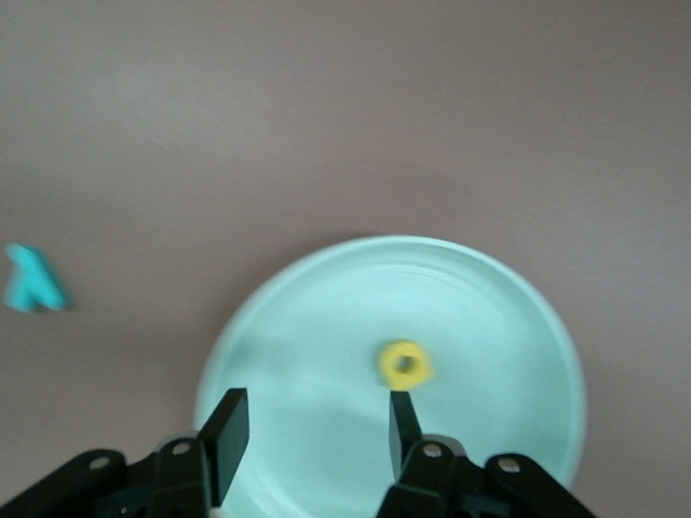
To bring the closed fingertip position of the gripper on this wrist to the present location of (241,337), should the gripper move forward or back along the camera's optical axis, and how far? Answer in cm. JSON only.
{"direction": "forward", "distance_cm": 3.9}

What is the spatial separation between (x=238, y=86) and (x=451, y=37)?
119 mm

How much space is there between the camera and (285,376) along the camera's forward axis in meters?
0.227

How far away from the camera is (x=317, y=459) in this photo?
0.235 meters

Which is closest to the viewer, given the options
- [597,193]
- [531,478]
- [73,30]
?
[531,478]

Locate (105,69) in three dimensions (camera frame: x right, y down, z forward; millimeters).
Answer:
(-126, -99, 214)

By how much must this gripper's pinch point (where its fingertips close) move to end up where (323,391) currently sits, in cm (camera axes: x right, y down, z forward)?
(-0.3, 1.3, 6.8)

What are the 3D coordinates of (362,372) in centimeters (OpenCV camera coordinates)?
(0.8, 6.2, 23.3)

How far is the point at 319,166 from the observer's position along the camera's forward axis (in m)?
0.227

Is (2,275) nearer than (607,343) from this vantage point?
Yes

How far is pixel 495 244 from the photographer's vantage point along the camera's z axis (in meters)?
0.239

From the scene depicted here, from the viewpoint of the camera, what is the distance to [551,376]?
0.231m

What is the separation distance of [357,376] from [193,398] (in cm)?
9.2

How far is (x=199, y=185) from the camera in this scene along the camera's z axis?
0.223 metres

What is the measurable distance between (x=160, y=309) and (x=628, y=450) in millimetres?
292

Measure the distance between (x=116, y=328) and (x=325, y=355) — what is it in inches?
4.51

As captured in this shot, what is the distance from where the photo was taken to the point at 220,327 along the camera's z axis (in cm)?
23.0

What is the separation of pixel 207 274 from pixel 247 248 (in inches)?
1.02

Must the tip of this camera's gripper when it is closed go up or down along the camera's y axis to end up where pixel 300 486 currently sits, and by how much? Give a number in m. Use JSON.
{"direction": "down", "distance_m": 0.068}

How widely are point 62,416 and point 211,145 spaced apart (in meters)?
0.169

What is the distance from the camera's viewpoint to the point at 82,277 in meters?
0.222

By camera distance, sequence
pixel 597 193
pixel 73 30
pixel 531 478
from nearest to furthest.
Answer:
pixel 531 478 < pixel 73 30 < pixel 597 193

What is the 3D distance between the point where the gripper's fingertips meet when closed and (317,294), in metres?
0.070

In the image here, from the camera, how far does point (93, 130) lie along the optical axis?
0.709 feet

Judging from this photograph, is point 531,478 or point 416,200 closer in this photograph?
point 531,478

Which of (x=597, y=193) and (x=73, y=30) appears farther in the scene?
(x=597, y=193)

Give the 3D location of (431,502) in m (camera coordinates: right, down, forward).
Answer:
(0.018, 0.051, 0.088)
